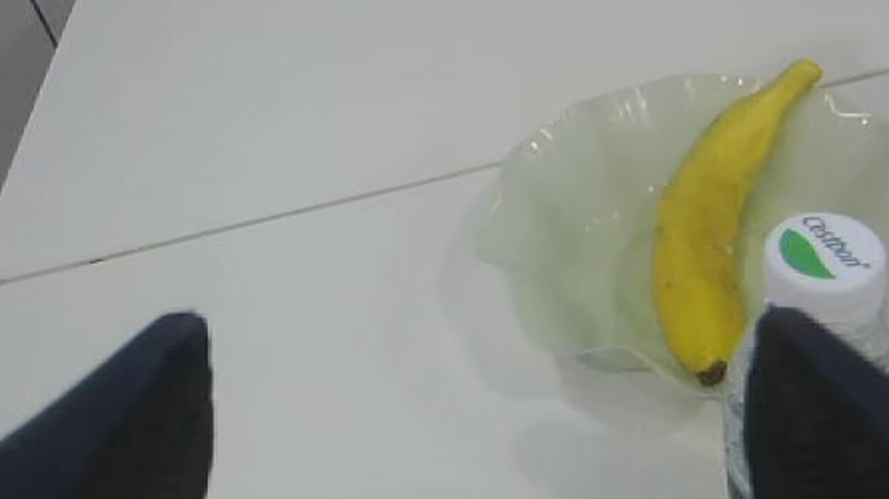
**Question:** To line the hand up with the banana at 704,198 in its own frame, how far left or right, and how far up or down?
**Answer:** Right: 11.7 centimeters, down: 13.7 centimeters.

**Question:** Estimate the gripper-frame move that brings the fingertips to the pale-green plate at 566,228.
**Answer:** Right: 5.3 centimeters, down: 17.0 centimeters, forward: 37.0 centimeters.

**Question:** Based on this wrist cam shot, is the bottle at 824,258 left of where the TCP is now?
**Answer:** Nope.

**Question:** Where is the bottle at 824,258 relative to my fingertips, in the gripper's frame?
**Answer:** Right: 9.6 centimeters, down: 5.8 centimeters, forward: 13.7 centimeters.

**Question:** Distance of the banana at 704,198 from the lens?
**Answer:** 48.5 centimeters.

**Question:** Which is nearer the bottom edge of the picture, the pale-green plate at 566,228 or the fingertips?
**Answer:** The fingertips.

